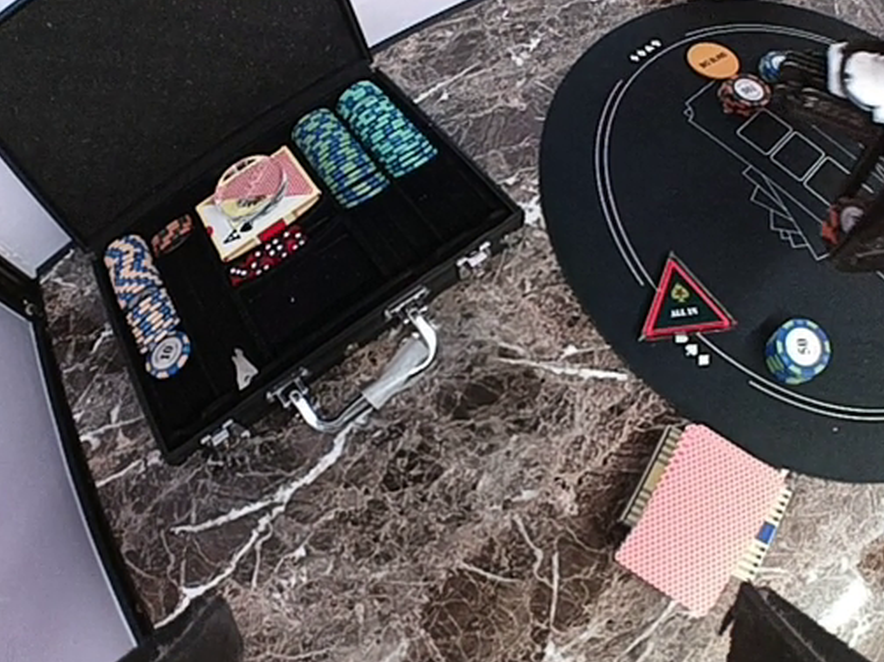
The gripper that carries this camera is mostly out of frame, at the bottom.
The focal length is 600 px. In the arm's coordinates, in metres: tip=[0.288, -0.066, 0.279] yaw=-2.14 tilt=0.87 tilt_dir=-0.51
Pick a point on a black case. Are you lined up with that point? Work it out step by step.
Black case: pixel (171, 55)
Where the gripper would land if lowered vertically: (519, 601)
Gap right in the image ≈ -0.236 m
Gap up in the image ≈ 0.358 m
Image right, in the arm's axes = (cos(yaw), sin(yaw)) = (cos(-2.14), sin(-2.14)) = (-0.539, -0.842)
Image up, in the arm's axes = (-sin(yaw), cos(yaw)) = (0.842, -0.539)
Move = gap right * image right + gap up * image up = -0.236 * (-0.539, -0.842) + 0.358 * (0.842, -0.539) = (0.429, 0.006) m
Target = tip + move = (0.288, -0.066) + (0.429, 0.006) = (0.717, -0.060) m
Distance to move = sqrt(0.429^2 + 0.006^2) = 0.429 m
Lined up (within 0.02 m)? 0.429 >= 0.02, so no
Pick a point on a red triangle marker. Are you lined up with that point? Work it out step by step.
Red triangle marker: pixel (682, 309)
Where the gripper would land if lowered vertically: (519, 601)
Gap right in the image ≈ 0.119 m
Gap up in the image ≈ 0.182 m
Image right, in the arm's axes = (cos(yaw), sin(yaw)) = (cos(-2.14), sin(-2.14)) = (-0.539, -0.842)
Image up, in the arm's axes = (-sin(yaw), cos(yaw)) = (0.842, -0.539)
Move = gap right * image right + gap up * image up = 0.119 * (-0.539, -0.842) + 0.182 * (0.842, -0.539) = (0.089, -0.198) m
Target = tip + move = (0.288, -0.066) + (0.089, -0.198) = (0.377, -0.264) m
Distance to move = sqrt(0.089^2 + (-0.198)^2) = 0.217 m
Lined up (within 0.02 m)? 0.217 >= 0.02, so no
